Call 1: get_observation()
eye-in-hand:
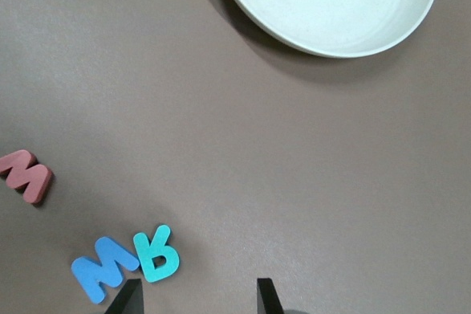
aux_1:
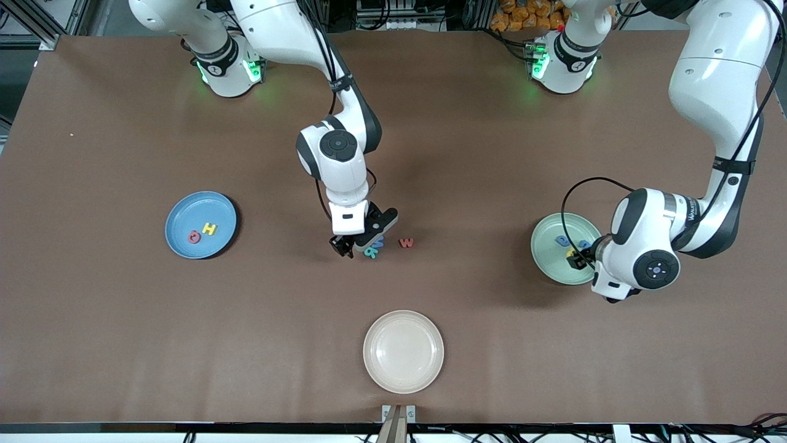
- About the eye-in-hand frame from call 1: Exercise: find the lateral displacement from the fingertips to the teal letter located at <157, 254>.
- Left by 3.1 centimetres
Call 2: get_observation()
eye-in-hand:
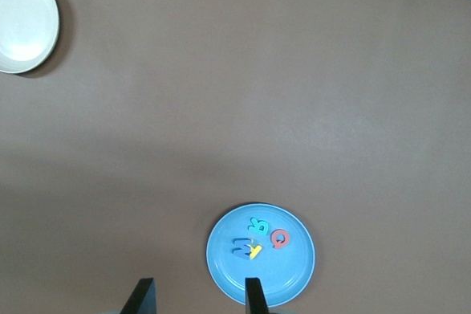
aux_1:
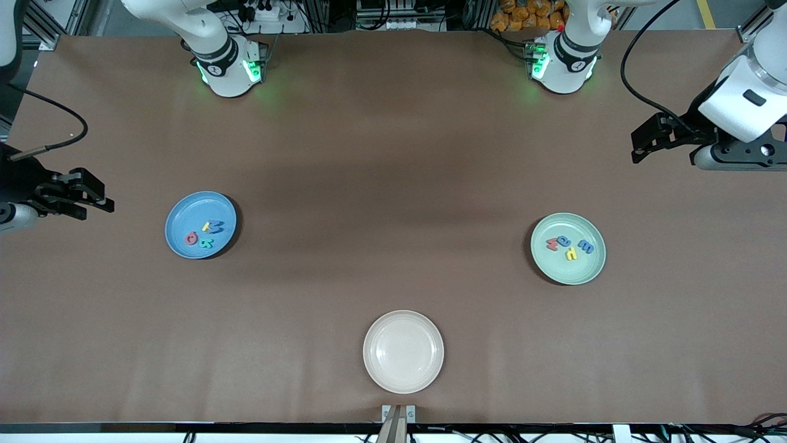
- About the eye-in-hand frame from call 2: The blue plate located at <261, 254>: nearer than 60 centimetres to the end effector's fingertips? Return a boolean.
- True
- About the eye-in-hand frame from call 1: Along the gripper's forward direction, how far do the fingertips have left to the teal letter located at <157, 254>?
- Approx. 4.8 centimetres
